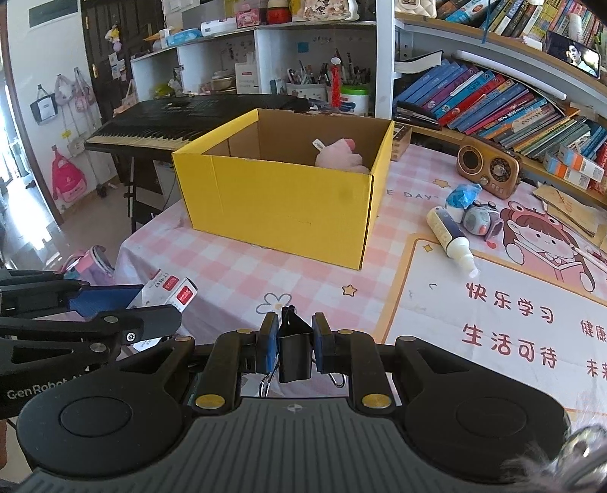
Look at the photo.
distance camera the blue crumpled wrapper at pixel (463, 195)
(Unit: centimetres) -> 33.1 cm.
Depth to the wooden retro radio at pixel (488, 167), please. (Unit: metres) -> 0.425 m.
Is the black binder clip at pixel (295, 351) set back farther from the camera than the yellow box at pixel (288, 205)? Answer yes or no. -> No.
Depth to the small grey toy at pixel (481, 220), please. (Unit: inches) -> 12.8 in.
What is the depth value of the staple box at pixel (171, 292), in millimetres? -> 158 mm.
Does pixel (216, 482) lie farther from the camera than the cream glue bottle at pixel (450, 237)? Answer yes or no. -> No.
